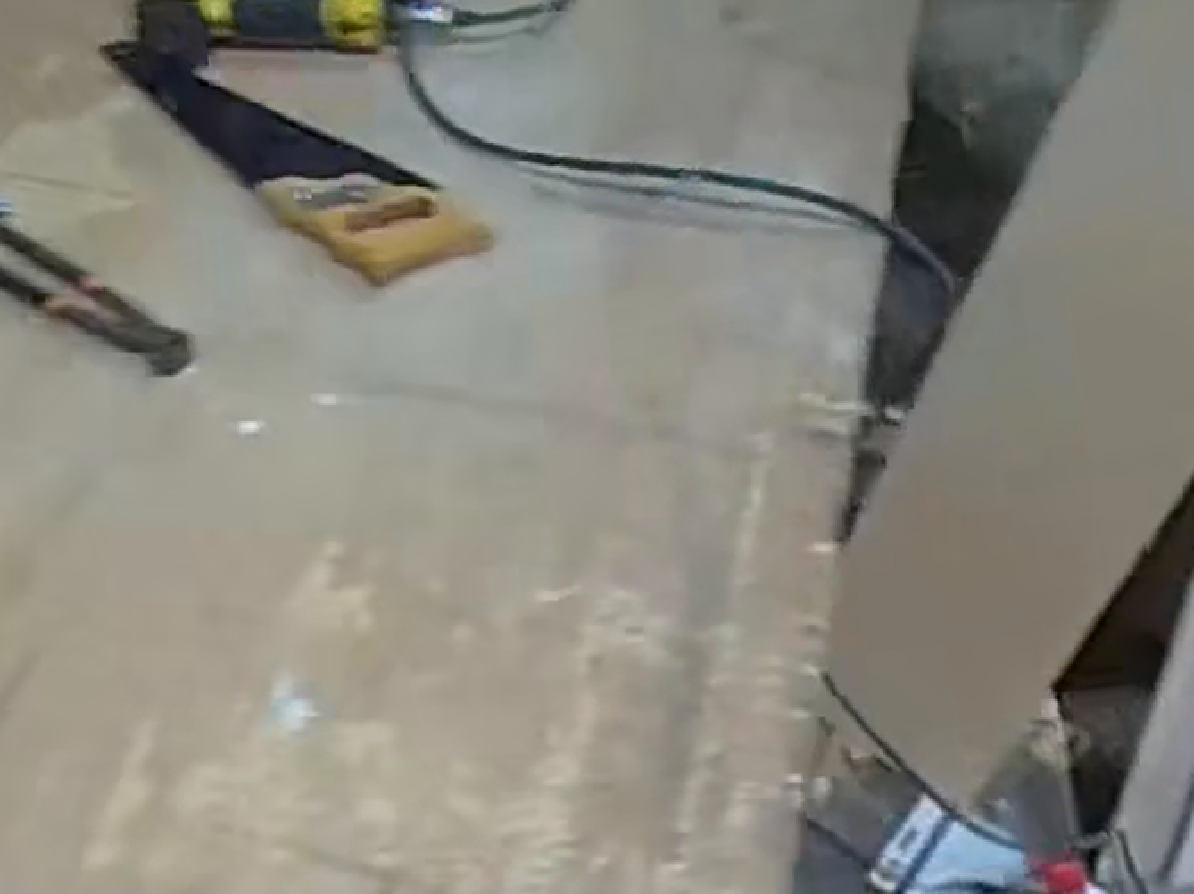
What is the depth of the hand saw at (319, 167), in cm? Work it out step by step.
Endpoints: (102, 45), (460, 258)
Real span ≈ 30.9 cm
Span in pixels = sqrt((460 - 102)^2 + (258 - 45)^2) = 417 px
Focal length ≈ 1430 px
Depth = focal length * real span / span in pixels = 1430 * 30.9 / 417 = 106.0 cm
